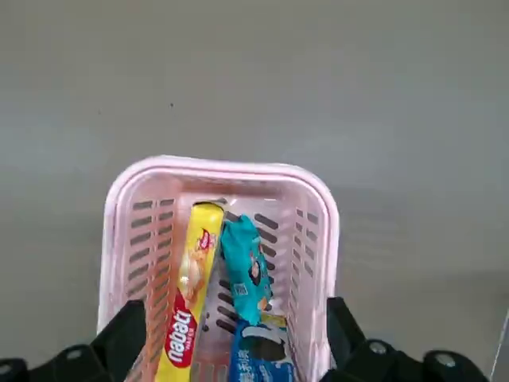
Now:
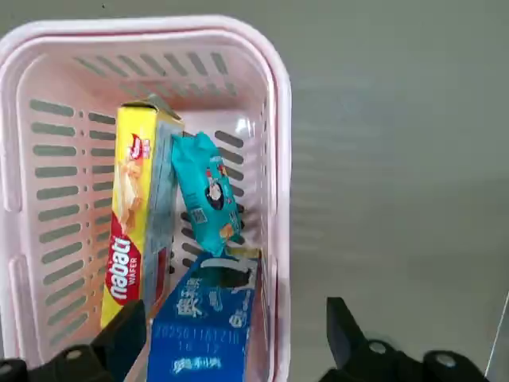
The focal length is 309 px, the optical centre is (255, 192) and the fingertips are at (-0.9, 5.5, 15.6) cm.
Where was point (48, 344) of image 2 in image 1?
out of view
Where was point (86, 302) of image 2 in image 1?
[143, 360]
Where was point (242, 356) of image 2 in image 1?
out of view
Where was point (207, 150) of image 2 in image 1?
[249, 232]
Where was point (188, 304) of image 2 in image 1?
[247, 378]
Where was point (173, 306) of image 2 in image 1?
[237, 381]
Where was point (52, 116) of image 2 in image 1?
[142, 211]
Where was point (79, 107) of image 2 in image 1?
[156, 198]
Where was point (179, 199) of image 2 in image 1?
[220, 269]
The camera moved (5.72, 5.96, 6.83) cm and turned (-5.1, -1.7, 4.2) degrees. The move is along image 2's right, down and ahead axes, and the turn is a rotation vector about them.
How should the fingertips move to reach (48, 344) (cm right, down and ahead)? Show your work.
Match in image 1: out of view, so can't triangulate
Depth ≈ 23.7 cm
Right of the camera ≈ -16.1 cm
Down from the camera ≈ 11.8 cm
Offset = (right, down, depth) - fingertips = (-16.1, 11.8, 23.7) - (-0.9, 5.5, 15.6) = (-15.2, 6.3, 8.1) cm
Would closing now pinch that exact spot? no
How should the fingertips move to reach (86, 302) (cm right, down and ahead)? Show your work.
Match in image 1: (143, 360)
Lens distortion: small
With the camera's turn undone = (143, 360) rotated by (5.1, 1.7, -4.2) degrees = (169, 331)
Shift in x = 169 - 86 = 83 px
Pixels from centre = 169 - 255 = -86 px
Depth = (focal length × move right - pixels from centre × move ahead) / shift = (309 × 5.72 - (-86) × 6.83) / 83 = (1767.48 - (-587.38)) / 83 = 2354.86 / 83 = 28.4 cm
Right of the camera ≈ -15.7 cm
Down from the camera ≈ 10.2 cm
Offset = (right, down, depth) - fingertips = (-15.7, 10.2, 28.4) - (-0.9, 5.5, 15.6) = (-14.8, 4.7, 12.8) cm
Would closing now pinch that exact spot? no
